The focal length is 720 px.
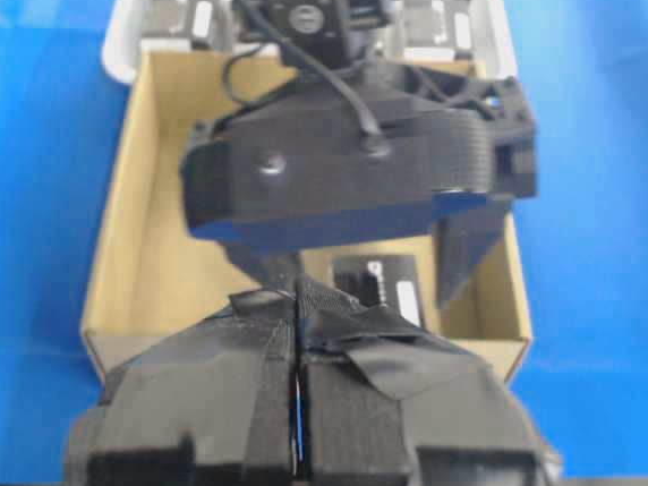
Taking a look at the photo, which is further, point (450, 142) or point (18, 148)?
point (18, 148)

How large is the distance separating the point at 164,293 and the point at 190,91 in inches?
5.43

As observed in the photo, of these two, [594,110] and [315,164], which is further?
[594,110]

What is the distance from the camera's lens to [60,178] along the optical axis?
457 mm

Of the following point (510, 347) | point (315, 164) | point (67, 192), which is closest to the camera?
point (315, 164)

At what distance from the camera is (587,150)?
49.9cm

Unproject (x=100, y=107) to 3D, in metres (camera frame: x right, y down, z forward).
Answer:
(-0.156, -0.095, 0.498)

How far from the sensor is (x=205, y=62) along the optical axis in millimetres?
443

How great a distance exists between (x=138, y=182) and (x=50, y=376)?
11.9 cm

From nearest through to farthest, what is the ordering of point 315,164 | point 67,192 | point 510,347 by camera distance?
point 315,164 → point 510,347 → point 67,192

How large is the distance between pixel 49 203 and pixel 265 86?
154 mm

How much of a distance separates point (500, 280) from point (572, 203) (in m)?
0.131

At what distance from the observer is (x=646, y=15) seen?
59.8 cm

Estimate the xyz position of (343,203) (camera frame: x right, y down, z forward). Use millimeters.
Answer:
(6, -11, 203)

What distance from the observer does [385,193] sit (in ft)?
0.665

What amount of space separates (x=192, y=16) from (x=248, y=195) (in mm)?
327

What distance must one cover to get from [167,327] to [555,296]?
0.734ft

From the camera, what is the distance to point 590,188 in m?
0.477

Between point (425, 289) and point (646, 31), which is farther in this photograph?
point (646, 31)

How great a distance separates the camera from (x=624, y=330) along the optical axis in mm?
411

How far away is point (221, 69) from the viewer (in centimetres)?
44.7

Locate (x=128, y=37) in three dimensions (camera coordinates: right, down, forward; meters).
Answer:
(-0.140, -0.147, 0.512)

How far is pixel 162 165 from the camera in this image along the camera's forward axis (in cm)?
46.9
